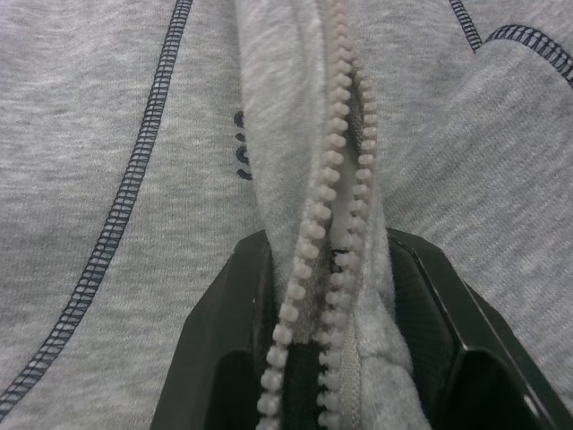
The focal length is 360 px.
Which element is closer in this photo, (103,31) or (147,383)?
(147,383)

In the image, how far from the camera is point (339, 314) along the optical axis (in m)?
0.065

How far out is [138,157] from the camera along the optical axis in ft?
0.340

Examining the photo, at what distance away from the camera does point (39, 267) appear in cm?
9.2

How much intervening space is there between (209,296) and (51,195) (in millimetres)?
62

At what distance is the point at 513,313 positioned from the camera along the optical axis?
0.080 metres

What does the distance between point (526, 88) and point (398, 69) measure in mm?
37

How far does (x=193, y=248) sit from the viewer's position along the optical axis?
0.096 metres

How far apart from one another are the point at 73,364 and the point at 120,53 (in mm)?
98

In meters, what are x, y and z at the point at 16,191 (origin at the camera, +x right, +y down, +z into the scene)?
(-0.074, -0.007, 0.096)

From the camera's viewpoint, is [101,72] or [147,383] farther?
[101,72]

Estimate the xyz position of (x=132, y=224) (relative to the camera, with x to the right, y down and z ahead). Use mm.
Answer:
(-42, 2, 97)

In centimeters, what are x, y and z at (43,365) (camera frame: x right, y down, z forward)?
(-5.9, 3.7, 8.6)

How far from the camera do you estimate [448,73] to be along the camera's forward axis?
0.109m

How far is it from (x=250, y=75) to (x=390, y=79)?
0.152ft

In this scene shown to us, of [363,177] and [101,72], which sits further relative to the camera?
[101,72]

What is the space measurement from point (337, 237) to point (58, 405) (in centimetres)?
7.6

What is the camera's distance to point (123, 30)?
0.123 m

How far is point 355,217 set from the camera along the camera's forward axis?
7.1 cm

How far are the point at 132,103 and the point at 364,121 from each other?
0.075 meters

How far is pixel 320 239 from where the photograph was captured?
68 millimetres
